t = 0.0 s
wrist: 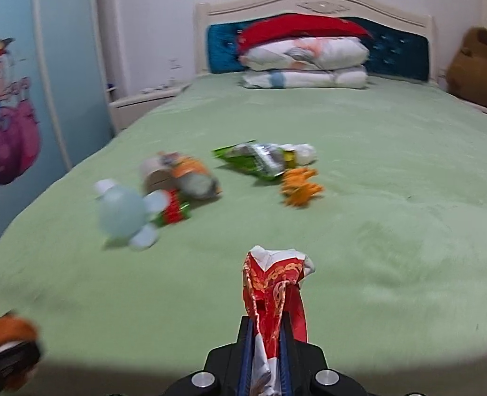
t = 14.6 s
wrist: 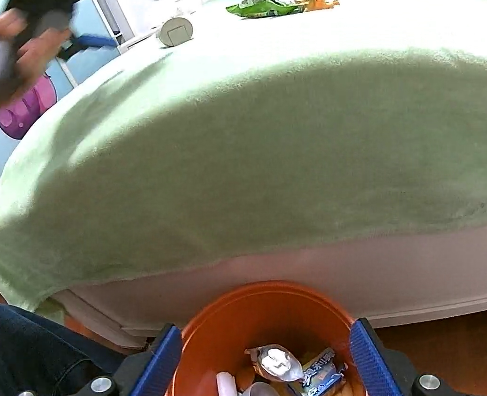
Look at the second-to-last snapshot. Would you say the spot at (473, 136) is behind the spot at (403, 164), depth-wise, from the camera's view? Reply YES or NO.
YES
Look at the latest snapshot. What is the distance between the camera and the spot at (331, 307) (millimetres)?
289mm
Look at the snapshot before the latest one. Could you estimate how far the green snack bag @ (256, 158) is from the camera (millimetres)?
450mm
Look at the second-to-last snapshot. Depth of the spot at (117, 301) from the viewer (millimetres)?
249mm
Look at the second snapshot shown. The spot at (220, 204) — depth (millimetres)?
233mm
